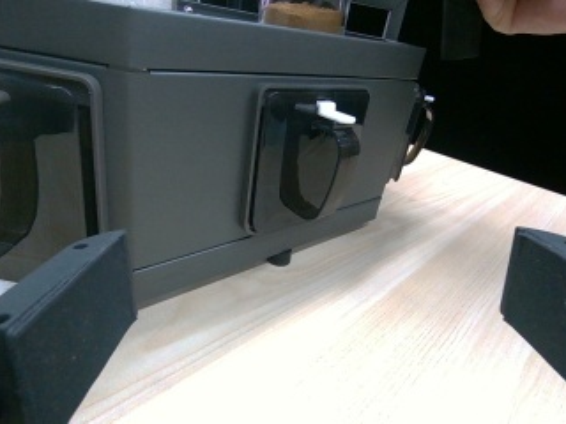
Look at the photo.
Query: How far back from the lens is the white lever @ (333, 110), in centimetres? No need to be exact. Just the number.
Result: 20
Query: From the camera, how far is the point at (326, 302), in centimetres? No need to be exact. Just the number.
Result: 23
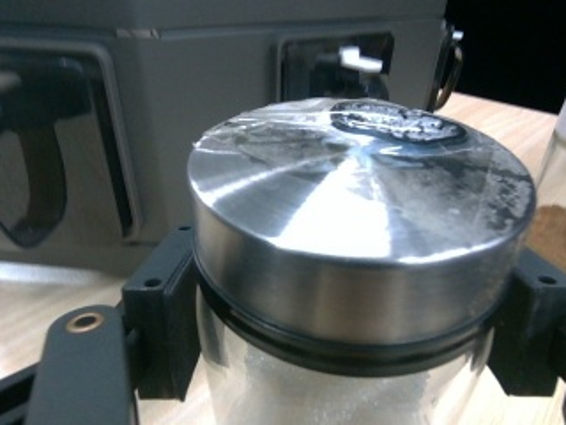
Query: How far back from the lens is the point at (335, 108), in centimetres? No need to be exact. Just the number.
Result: 9
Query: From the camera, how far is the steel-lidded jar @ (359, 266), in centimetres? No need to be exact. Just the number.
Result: 5
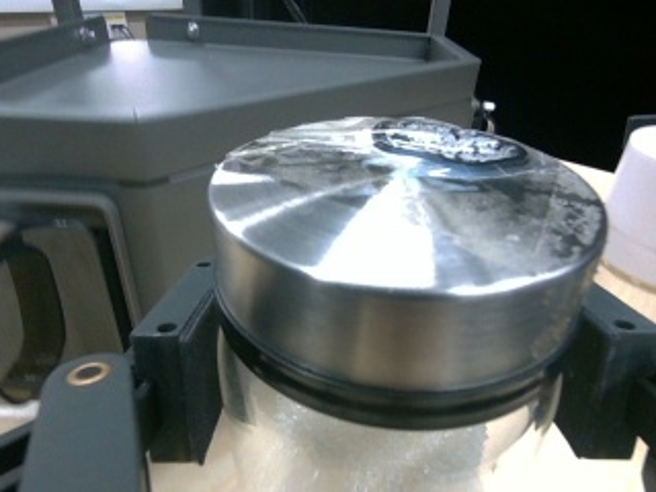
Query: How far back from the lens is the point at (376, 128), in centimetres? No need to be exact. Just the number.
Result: 9
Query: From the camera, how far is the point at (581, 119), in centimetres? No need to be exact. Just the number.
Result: 97
